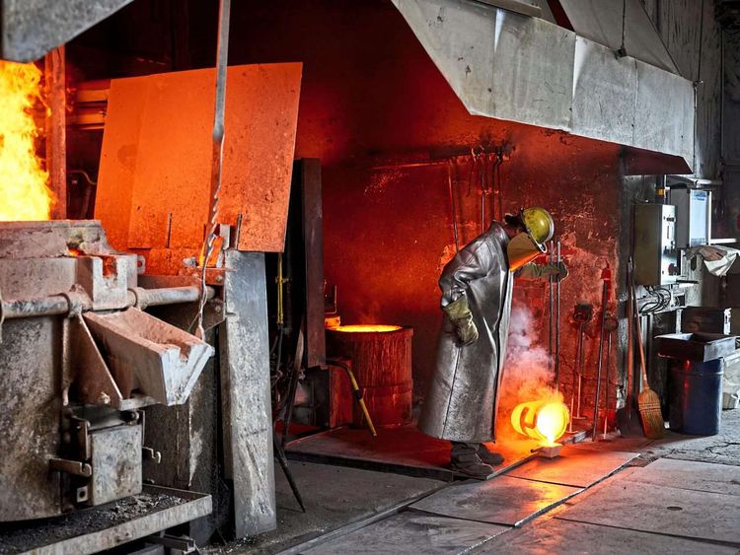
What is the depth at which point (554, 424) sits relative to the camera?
739 cm

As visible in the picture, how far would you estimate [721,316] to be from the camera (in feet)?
28.9

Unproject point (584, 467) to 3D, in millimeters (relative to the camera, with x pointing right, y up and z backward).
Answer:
(1647, -1462, -6836)

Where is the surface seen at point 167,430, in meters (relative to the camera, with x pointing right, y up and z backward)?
(-1.08, -0.82, -4.76)

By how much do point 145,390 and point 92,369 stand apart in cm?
25

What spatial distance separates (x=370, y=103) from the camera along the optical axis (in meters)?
8.84

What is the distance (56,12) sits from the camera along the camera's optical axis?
104 inches

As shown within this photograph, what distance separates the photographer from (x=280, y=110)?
15.8 ft

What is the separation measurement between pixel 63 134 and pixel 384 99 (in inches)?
173

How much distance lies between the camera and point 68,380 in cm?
359

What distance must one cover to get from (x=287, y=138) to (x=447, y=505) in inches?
105

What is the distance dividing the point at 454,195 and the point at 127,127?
3945 mm

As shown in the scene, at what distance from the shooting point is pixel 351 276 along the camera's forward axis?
9.17 m

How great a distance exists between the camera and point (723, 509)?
18.8 ft

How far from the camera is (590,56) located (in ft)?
21.6

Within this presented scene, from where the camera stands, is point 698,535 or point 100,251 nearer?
point 100,251

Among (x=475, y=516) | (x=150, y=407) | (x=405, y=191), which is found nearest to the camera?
(x=150, y=407)

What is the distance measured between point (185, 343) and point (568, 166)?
531cm

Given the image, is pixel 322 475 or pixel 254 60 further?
pixel 254 60

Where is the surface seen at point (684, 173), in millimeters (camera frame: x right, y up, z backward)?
(2914, 970, -8258)

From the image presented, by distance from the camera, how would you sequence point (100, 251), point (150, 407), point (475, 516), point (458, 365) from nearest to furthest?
1. point (100, 251)
2. point (150, 407)
3. point (475, 516)
4. point (458, 365)

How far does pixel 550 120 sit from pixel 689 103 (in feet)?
8.92

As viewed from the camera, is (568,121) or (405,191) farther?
(405,191)
